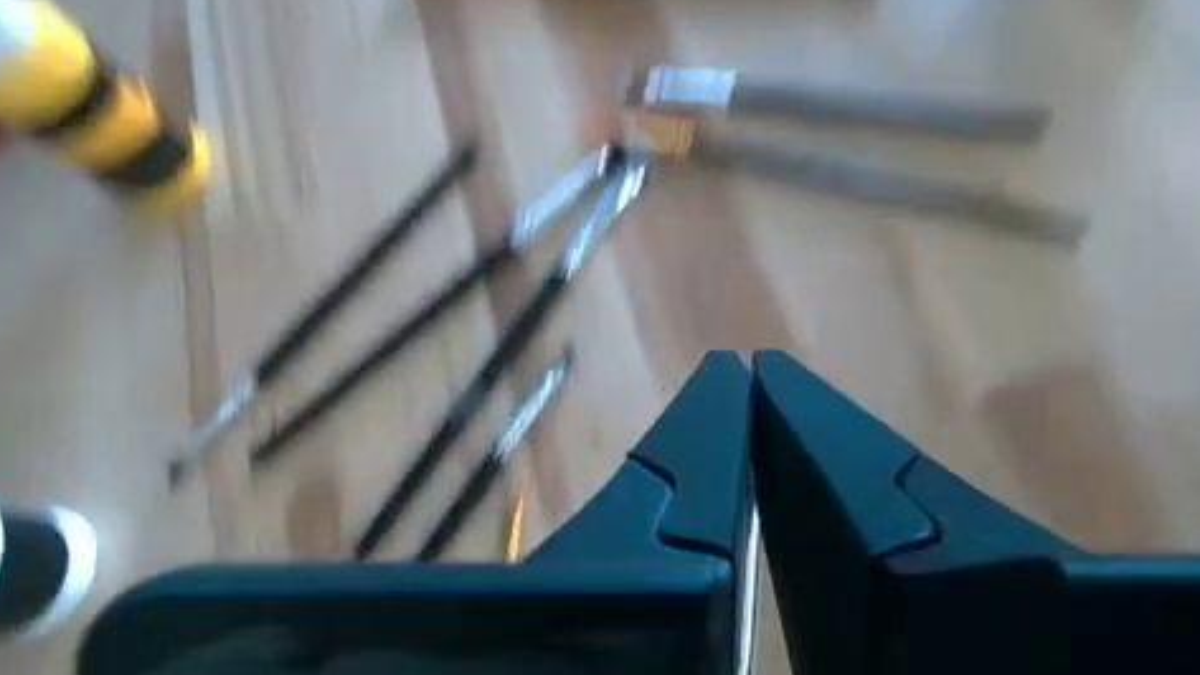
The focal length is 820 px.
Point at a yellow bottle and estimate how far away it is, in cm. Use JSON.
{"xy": [8, 49], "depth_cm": 21.6}
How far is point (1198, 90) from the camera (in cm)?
27.9
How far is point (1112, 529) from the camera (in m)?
0.226
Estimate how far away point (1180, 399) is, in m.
0.239
